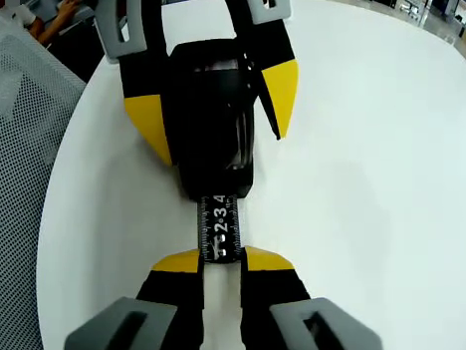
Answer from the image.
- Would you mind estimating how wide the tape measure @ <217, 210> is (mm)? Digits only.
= 24
